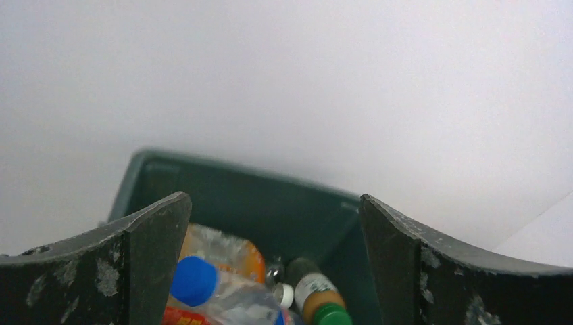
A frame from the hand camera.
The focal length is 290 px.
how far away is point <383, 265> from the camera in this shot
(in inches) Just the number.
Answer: 4.4
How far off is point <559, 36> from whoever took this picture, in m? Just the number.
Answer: 0.400
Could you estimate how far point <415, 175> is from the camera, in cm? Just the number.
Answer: 50.8
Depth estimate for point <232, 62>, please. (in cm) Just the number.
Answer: 30.4
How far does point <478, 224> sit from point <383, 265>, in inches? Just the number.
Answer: 28.4
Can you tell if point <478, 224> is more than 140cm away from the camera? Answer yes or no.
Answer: no
